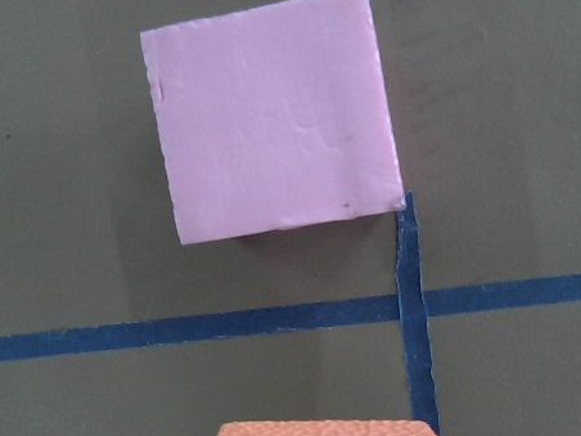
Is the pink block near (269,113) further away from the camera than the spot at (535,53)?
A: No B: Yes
A
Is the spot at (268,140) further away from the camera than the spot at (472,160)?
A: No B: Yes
A
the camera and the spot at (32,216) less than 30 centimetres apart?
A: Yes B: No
A
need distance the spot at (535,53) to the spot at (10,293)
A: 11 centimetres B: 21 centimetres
B
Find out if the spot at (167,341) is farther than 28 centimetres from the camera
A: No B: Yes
A
